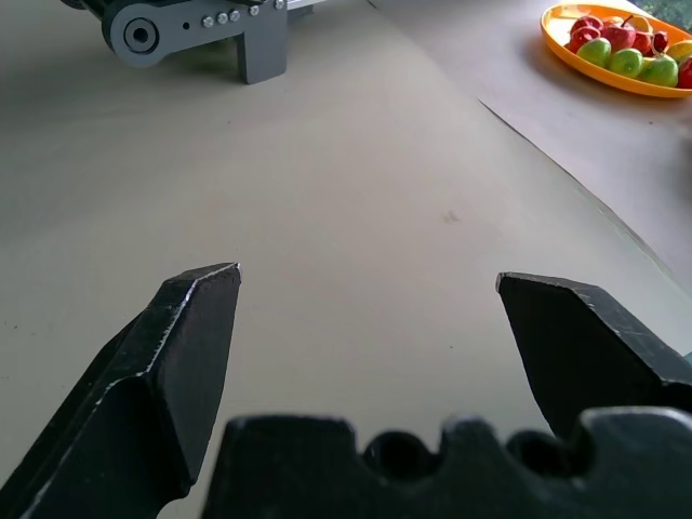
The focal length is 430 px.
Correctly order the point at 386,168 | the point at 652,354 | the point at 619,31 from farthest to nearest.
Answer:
1. the point at 619,31
2. the point at 386,168
3. the point at 652,354

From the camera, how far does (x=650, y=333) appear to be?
0.216 ft

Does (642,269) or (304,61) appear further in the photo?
(304,61)

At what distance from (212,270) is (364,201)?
19.5 centimetres

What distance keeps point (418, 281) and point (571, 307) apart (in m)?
0.161

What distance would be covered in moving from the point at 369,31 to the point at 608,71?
239 mm

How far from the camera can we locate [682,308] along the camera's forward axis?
24.6cm

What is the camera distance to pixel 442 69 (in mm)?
414

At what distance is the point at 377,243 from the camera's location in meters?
0.253

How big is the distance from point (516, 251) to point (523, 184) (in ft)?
0.239

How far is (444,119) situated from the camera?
0.356 m

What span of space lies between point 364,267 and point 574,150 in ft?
0.743

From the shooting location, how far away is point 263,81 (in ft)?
1.167

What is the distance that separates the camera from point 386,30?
1.489 ft

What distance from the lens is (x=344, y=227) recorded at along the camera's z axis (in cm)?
25.9

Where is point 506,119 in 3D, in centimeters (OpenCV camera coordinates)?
(14.4, -12.1, 36.7)

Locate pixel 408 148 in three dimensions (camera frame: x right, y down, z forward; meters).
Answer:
(0.051, -0.083, 0.321)

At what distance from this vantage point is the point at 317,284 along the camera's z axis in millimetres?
227

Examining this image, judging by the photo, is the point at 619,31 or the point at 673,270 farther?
the point at 619,31

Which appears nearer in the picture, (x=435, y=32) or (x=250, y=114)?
(x=250, y=114)

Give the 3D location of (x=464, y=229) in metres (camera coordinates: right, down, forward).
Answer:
(0.078, -0.018, 0.269)

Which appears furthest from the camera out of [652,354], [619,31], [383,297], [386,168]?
[619,31]

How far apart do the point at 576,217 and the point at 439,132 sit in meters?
0.122
